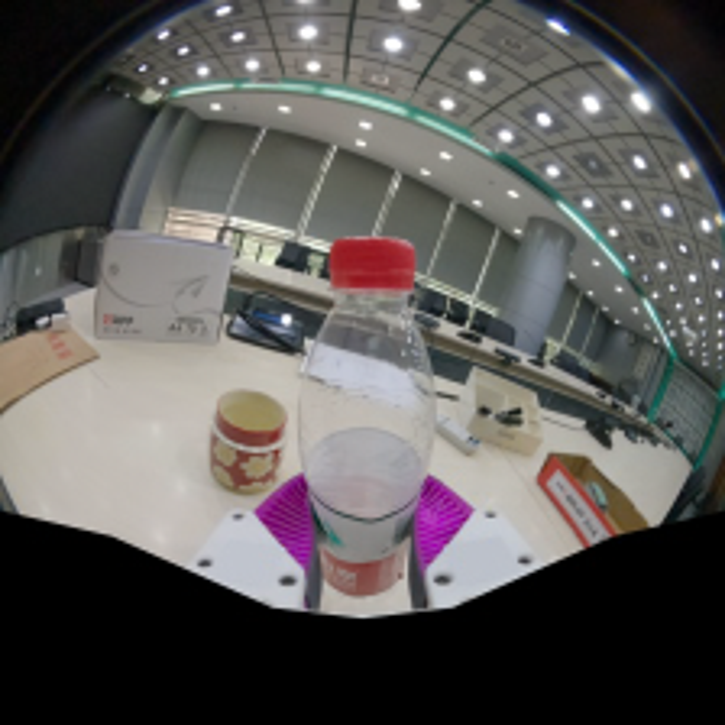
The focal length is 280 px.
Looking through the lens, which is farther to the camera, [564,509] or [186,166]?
[186,166]

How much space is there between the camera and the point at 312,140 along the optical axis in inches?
153.55

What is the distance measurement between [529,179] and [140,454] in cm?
442.4

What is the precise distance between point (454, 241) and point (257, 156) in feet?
14.12

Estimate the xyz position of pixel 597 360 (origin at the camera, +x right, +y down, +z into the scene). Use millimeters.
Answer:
(8478, -2, 7612)

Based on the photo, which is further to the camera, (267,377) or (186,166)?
(186,166)

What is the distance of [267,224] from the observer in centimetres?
441.0

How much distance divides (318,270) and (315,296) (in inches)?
126.15

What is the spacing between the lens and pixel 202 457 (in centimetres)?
29.3

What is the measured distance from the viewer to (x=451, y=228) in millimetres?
5263

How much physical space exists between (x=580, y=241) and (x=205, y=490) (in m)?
5.62

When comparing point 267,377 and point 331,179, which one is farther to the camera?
point 331,179

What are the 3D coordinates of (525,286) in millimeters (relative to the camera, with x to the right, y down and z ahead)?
(2687, -1239, 4034)

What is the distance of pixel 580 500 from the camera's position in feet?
1.19

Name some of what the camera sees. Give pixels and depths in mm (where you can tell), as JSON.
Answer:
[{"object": "clear plastic water bottle", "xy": [364, 415]}, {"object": "red screw cap", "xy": [373, 263]}, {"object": "white box", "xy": [160, 289], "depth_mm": 446}, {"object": "small paper cup", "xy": [250, 438], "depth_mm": 251}, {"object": "white table", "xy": [114, 454]}]

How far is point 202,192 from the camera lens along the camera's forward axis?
3777 mm

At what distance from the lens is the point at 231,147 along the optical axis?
11.604ft

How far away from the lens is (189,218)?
3900mm
